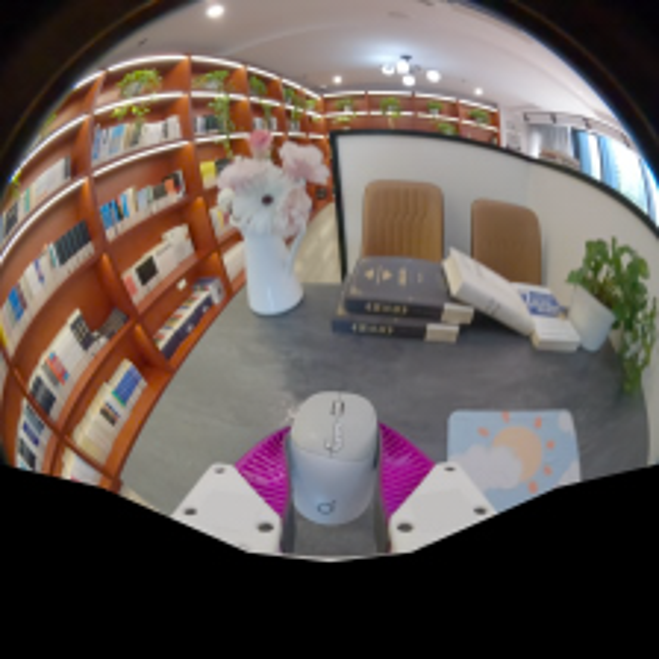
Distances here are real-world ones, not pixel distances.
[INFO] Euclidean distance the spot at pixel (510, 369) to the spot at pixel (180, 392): 0.594 m
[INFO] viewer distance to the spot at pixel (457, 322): 0.428 m
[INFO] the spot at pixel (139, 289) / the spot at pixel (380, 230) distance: 1.407 m
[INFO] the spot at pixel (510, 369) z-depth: 0.370 m
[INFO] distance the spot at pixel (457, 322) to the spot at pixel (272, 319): 0.372 m
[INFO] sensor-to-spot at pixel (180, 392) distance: 0.401 m
